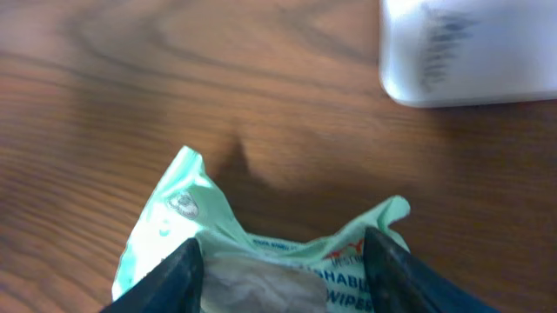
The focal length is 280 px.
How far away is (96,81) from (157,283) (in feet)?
0.643

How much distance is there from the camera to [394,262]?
7.1 centimetres

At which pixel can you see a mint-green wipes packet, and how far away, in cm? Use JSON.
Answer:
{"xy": [260, 256], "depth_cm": 9.7}

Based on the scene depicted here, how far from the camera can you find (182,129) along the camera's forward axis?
0.549 feet

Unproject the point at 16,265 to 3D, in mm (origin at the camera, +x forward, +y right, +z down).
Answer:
(170, -157, 67)

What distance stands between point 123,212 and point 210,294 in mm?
94

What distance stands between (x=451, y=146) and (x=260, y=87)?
0.099 m

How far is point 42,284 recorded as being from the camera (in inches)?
6.26

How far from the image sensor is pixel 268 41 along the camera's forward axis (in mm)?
170

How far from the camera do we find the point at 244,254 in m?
0.097

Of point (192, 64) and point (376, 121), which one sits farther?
point (192, 64)

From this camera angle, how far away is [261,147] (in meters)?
0.147

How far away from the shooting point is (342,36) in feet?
0.511

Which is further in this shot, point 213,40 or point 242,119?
point 213,40

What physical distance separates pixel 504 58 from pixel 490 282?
7.8 cm

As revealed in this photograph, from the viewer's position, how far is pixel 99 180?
173mm

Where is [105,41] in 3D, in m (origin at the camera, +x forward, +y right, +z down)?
(0.222, -0.135, -0.091)
